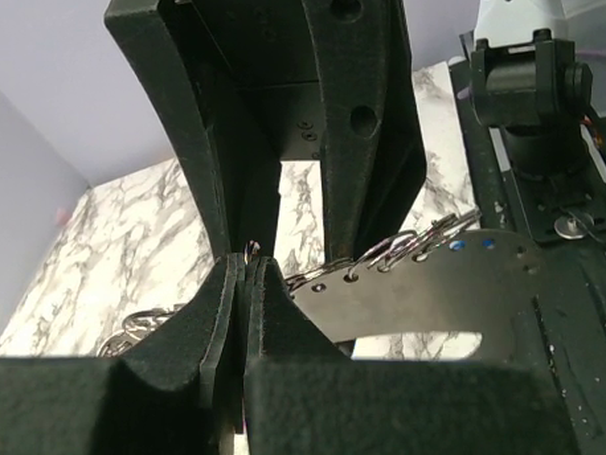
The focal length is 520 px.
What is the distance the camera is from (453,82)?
69.2 cm

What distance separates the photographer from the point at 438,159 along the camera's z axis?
0.604 meters

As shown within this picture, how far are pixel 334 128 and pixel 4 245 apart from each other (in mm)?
841

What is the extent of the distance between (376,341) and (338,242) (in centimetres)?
33.3

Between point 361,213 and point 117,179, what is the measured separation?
0.885 metres

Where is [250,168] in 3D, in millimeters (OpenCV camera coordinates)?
(-19, -22, 191)

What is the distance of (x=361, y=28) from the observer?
0.129 metres

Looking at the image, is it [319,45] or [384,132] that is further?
[384,132]

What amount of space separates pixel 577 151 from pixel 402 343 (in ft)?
0.778

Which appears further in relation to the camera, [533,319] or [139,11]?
[533,319]

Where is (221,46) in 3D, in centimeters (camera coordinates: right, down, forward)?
(-2.6, -5.9, 16.4)

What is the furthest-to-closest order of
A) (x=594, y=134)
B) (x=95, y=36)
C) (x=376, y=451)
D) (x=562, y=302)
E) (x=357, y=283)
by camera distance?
1. (x=95, y=36)
2. (x=594, y=134)
3. (x=562, y=302)
4. (x=357, y=283)
5. (x=376, y=451)

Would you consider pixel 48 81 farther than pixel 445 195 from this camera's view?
Yes

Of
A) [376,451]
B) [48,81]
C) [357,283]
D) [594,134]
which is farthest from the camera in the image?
[48,81]

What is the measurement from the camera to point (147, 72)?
15.5cm

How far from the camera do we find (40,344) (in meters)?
0.711

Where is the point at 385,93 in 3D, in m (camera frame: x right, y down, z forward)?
(0.023, -0.037, 0.142)

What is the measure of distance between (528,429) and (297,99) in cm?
15.8

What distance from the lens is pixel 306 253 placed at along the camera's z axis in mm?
595

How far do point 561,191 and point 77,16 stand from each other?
712mm

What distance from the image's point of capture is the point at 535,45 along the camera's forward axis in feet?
1.339

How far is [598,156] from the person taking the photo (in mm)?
506

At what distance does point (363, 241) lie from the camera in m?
0.169
